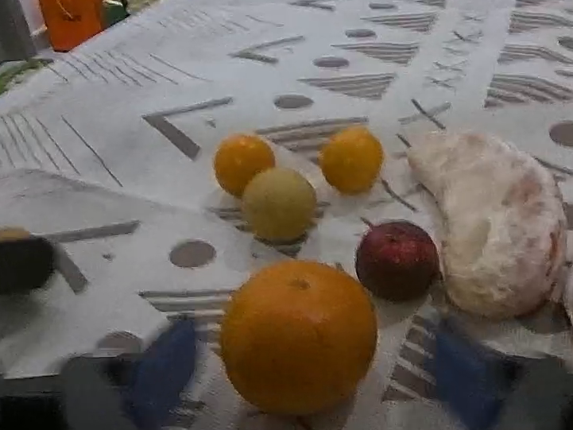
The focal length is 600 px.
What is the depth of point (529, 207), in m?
0.182
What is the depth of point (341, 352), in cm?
13.9
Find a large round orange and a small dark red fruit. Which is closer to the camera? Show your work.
Large round orange: pixel (298, 335), depth ≈ 13.7 cm
Small dark red fruit: pixel (397, 260), depth ≈ 17.8 cm
Compare the depths: 13.7 < 17.8
Closer to the camera: large round orange
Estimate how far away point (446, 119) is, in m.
0.248
